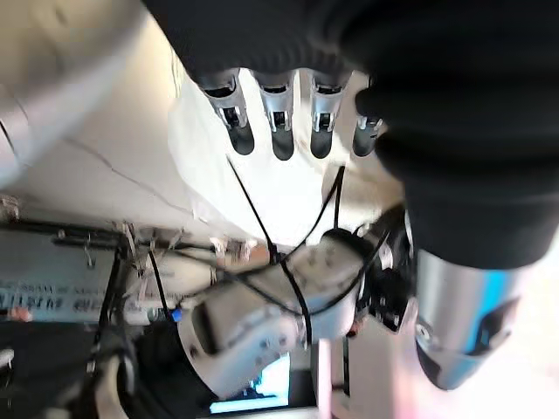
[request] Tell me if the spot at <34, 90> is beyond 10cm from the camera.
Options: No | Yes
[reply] Yes
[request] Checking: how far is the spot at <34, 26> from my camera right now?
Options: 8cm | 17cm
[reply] 17cm
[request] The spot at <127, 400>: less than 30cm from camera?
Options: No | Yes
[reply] Yes
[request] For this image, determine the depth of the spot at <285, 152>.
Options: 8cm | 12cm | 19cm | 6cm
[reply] 19cm
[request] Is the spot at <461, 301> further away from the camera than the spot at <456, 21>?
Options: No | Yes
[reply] Yes
